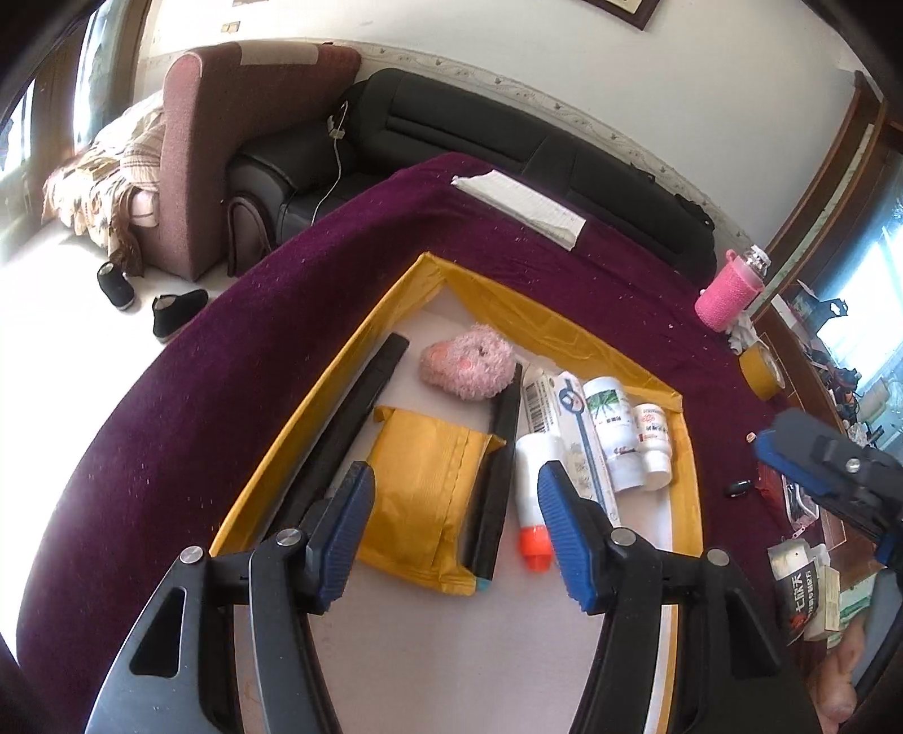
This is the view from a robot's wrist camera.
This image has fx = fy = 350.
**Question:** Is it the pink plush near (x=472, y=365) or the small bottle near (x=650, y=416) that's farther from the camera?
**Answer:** the small bottle

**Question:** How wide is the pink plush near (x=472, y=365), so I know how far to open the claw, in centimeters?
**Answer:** around 5.1 cm

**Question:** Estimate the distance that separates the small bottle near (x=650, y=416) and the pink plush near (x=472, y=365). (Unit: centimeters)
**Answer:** around 13.4 cm

